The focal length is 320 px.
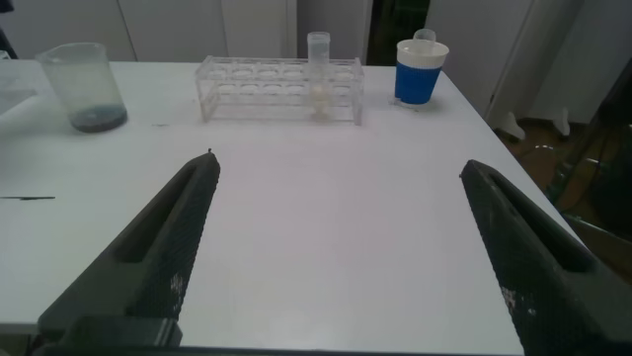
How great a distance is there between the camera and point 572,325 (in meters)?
0.069

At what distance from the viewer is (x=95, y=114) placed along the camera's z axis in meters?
0.438

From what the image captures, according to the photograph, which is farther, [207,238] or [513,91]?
[513,91]

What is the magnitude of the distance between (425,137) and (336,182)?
0.166m

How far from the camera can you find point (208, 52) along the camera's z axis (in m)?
1.370

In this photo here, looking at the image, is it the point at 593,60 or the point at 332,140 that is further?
the point at 593,60

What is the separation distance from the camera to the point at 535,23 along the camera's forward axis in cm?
137.1

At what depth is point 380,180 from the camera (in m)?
0.382

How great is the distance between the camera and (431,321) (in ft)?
0.832

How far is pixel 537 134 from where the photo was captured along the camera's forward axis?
5.779 ft

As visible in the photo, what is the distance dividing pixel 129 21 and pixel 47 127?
3.465 ft

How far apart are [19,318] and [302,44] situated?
121.8 centimetres

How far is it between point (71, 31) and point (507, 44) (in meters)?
1.815

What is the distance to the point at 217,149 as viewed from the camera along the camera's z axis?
1.402 feet

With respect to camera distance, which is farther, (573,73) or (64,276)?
(573,73)

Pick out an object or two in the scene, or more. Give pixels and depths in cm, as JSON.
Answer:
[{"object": "rack", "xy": [279, 88], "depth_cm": 49.6}, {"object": "cup", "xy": [420, 72], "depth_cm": 48.6}, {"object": "white tube", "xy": [318, 73], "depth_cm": 46.3}]

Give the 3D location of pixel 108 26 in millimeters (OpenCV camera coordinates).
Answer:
(-831, -628, 1284)

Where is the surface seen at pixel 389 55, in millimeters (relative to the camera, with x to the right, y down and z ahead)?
(620, -1023, 2607)
